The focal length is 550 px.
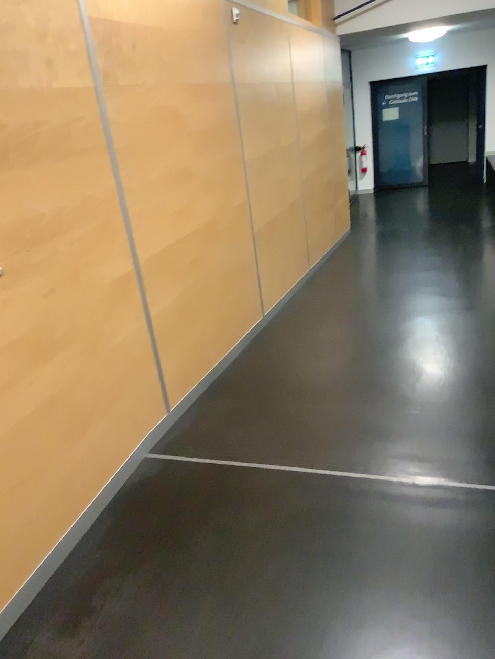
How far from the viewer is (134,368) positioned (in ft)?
7.98

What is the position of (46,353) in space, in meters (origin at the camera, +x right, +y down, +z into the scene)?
(-0.69, 0.10, 1.88)

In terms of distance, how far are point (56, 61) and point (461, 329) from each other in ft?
9.40

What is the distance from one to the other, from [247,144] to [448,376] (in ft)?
6.93

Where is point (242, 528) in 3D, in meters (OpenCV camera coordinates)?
(-0.01, 0.74, 1.98)

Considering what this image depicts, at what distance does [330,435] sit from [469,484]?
64 centimetres

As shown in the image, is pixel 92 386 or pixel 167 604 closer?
pixel 167 604

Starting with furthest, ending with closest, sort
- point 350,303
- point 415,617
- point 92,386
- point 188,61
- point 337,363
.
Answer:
point 350,303, point 337,363, point 188,61, point 92,386, point 415,617

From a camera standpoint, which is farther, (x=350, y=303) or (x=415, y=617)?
(x=350, y=303)

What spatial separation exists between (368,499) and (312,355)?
1.48m

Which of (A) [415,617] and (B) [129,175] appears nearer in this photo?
(A) [415,617]

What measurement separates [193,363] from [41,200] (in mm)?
1390

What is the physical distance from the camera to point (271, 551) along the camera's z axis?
1.86 metres

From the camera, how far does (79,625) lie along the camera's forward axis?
5.52ft

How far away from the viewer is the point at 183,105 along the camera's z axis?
2.88 metres

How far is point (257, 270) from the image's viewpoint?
4.09m

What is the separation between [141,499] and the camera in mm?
2209

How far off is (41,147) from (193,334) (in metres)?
1.41

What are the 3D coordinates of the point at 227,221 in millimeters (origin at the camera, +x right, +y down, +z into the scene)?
(-124, -644, 3488)

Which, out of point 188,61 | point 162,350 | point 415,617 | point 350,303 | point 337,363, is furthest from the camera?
point 350,303

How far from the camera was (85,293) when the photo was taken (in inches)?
82.4

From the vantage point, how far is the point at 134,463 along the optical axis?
2.40m

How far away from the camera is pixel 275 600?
1.67 meters
